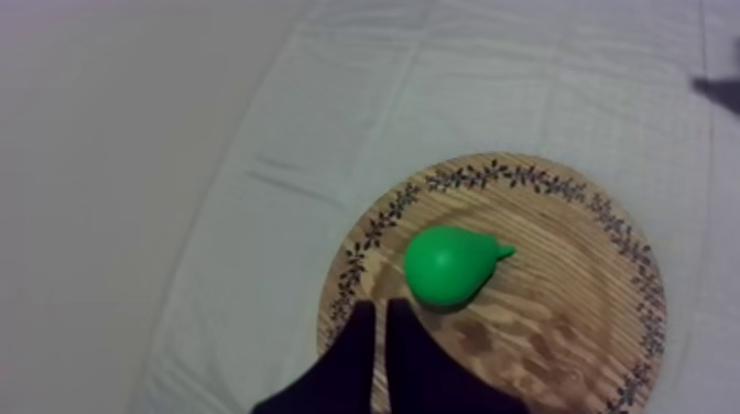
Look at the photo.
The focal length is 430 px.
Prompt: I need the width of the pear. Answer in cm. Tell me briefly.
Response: About 7 centimeters, judging by the image.

